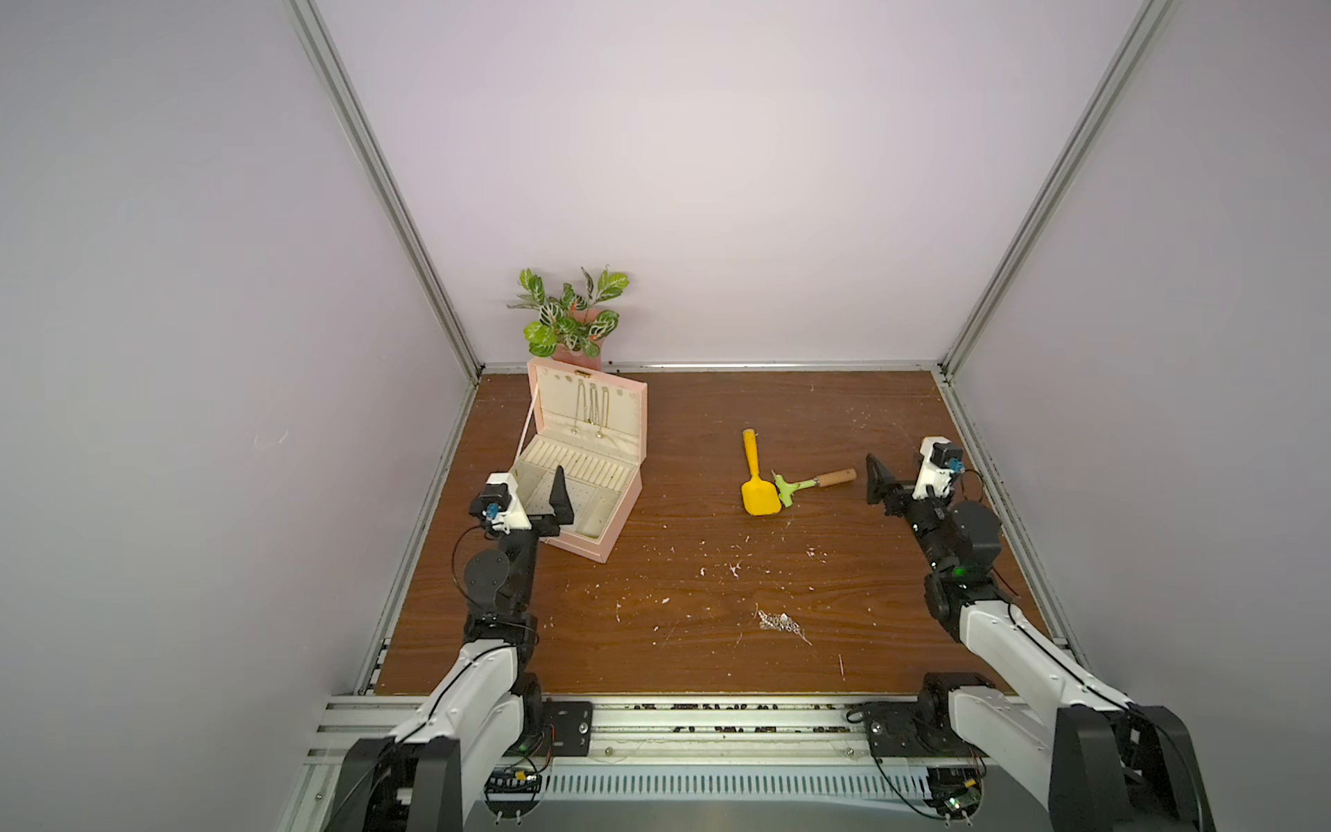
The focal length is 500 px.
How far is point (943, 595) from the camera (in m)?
0.647
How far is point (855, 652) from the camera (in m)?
0.819
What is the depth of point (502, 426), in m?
1.161
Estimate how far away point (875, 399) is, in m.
1.186
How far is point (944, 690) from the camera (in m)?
0.650
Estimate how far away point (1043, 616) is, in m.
0.870
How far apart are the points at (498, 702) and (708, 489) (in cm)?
52.9
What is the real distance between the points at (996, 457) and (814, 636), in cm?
61.2
